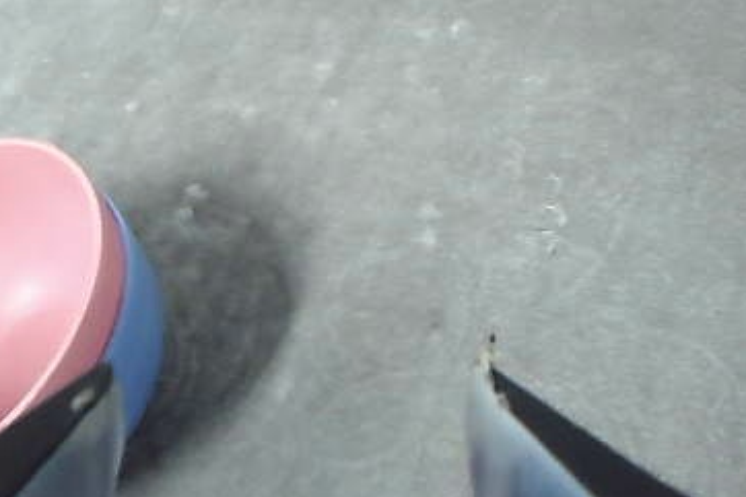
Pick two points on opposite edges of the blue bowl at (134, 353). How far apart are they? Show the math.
Physical size: about 7.4 cm
Edges: (130, 432), (138, 242)
Size in pixels = sqrt((138 - 130)^2 + (432 - 242)^2) = 190 px
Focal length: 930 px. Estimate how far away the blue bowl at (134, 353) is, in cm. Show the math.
Distance = focal length * physical size / size in pixels = 930 * 7.4 / 190 = 36.2 cm
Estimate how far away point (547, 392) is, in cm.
33.3
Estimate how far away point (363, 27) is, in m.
0.477
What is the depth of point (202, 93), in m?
0.501
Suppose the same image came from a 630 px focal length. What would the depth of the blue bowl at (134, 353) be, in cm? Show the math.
Distance = focal length * physical size / size in pixels = 630 * 7.4 / 190 = 24.5 cm
